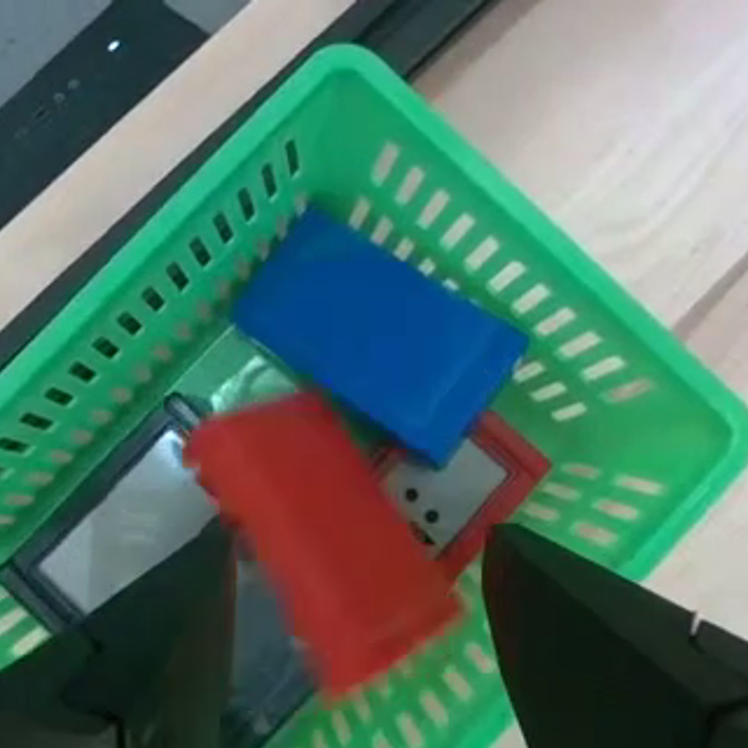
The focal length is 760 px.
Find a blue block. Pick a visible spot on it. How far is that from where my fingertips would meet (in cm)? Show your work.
Where the fingertips would meet: at (369, 561), depth: about 11.0 cm
Blue block: at (379, 340), depth: about 17.1 cm
Forward = object depth - fingertip depth = 17.1 - 11.0 = 6.1 cm
Right of the fingertips: about 0.8 cm
Down from the fingertips: about -3.9 cm
Total distance = sqrt(forward^2 + right^2 + down^2) = sqrt(6.1^2 + 0.8^2 + (-3.9)^2) = 7.3 cm
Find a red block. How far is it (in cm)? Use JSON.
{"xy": [307, 527], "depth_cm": 14.6}
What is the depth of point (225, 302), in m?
0.189
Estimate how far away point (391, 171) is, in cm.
16.0
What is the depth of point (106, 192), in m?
0.198
